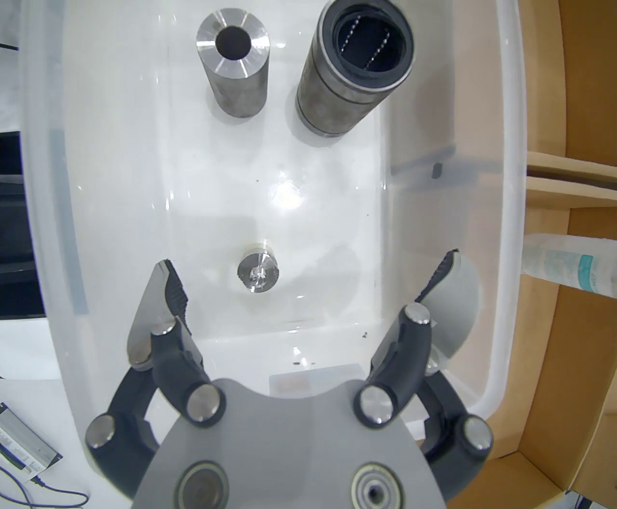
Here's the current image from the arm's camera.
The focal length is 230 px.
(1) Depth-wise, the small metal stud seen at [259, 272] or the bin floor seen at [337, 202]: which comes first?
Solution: The small metal stud.
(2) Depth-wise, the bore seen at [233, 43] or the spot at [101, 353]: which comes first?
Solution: The bore seen at [233, 43].
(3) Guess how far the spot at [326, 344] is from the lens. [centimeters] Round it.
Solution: ~20 cm.
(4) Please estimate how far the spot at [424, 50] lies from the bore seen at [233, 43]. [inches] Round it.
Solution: ~5 in.
